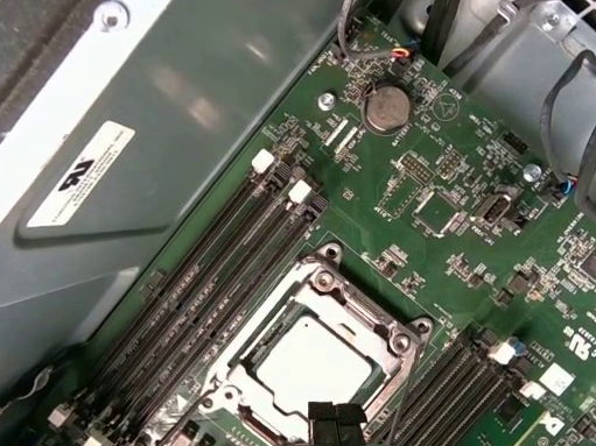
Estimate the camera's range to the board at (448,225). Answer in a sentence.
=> The z-distance from the camera to the board at (448,225) is 21.4 cm.
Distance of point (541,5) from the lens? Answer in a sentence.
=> The range from the camera to point (541,5) is 22.0 cm.
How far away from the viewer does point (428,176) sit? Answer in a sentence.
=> Point (428,176) has a depth from the camera of 21.3 cm.
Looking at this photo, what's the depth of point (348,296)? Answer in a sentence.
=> From the viewpoint of this photo, point (348,296) is 21.1 cm away.
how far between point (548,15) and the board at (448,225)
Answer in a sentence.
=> A string stretched from point (548,15) to the board at (448,225) would measure 11.3 cm.
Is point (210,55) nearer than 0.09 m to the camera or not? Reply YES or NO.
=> NO
